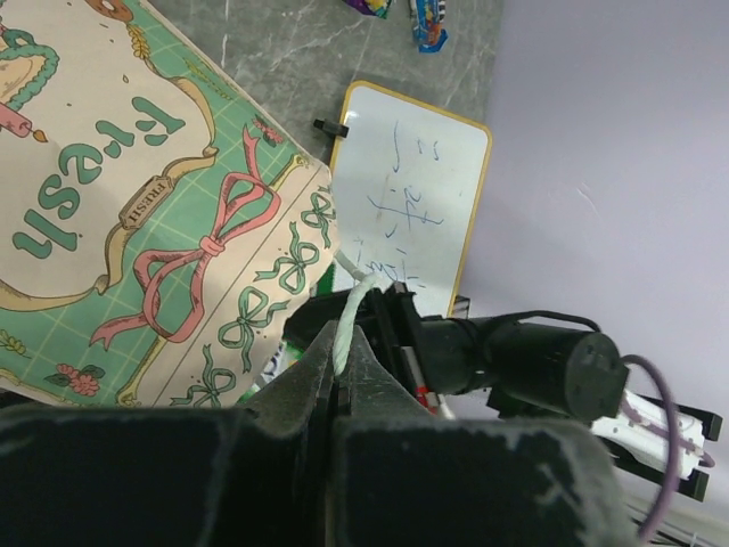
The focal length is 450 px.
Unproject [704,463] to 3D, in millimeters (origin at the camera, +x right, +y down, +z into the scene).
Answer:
(347, 190, 449)

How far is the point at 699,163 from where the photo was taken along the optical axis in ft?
2.350

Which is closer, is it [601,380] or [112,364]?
[112,364]

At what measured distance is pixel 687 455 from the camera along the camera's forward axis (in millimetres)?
430

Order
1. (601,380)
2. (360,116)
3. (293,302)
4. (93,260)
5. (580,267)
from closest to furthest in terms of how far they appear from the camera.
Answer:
(93,260)
(293,302)
(601,380)
(360,116)
(580,267)

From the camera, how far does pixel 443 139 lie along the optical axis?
1.889ft

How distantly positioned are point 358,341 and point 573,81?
2.922ft

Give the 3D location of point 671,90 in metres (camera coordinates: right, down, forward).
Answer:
(0.512, -0.309, 0.733)

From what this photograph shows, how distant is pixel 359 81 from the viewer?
1.736 feet

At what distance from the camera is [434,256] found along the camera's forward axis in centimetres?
59.6

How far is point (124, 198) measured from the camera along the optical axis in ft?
0.641

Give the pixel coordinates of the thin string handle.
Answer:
(357,301)

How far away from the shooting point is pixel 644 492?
2.727 ft

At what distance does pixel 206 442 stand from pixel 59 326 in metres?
0.203

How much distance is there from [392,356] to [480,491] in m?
0.264

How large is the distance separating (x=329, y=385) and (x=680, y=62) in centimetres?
90.5

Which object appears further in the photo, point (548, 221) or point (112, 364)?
point (548, 221)

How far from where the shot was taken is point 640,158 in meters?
0.766
